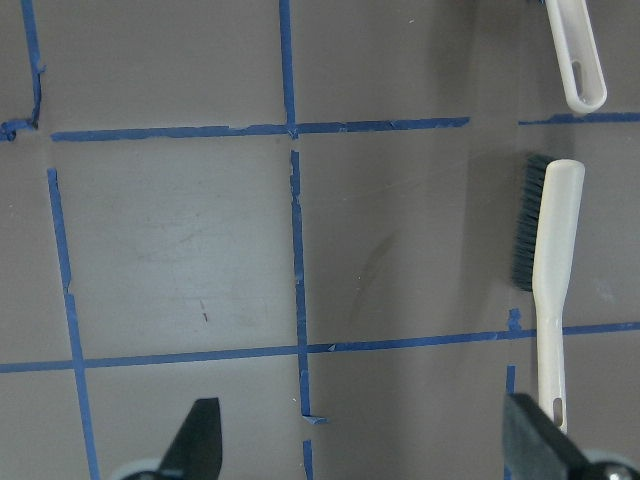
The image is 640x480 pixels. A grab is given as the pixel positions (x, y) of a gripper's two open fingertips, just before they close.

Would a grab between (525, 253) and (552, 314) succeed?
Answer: No

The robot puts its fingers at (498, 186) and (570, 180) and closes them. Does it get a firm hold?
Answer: No

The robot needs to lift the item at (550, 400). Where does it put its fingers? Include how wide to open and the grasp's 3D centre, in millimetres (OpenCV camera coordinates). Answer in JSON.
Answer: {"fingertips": [[505, 294], [575, 265]], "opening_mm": 81, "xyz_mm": [230, 40, 490]}

